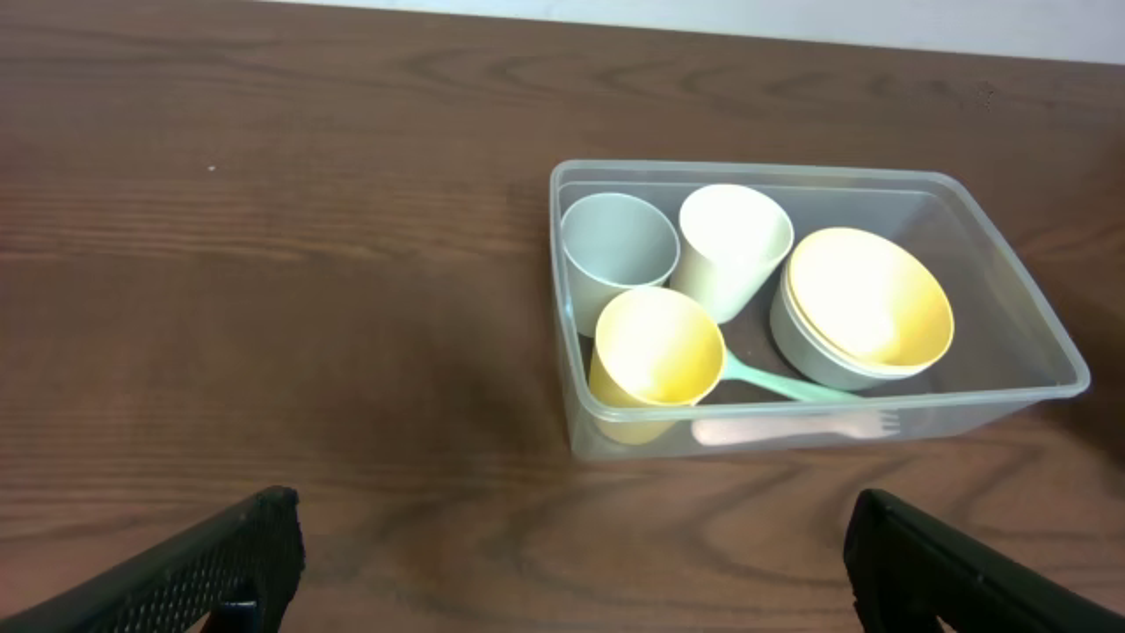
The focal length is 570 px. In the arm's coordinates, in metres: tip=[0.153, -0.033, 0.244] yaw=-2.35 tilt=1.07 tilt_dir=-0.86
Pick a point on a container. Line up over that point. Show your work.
Container: at (1009, 366)
Spot straight below the gripper: below the picture
Gap right in the picture: about 0.322 m
Gap up in the picture: about 0.162 m
Picture right, in the arm's axes = (cos(yaw), sin(yaw)) = (cos(-2.35), sin(-2.35)) = (-0.703, -0.711)
Picture up, in the arm's axes = (-sin(yaw), cos(yaw)) = (0.711, -0.703)
Move = gap right * picture right + gap up * picture up = 0.322 * (-0.703, -0.711) + 0.162 * (0.711, -0.703) = (-0.111, -0.343) m
Goal = tip + move = (0.153, -0.033) + (-0.111, -0.343) = (0.042, -0.376) m
Distance to move = sqrt((-0.111)^2 + (-0.343)^2) = 0.361 m
Lined up to begin with (within 0.02 m)? 0.361 >= 0.02, so no
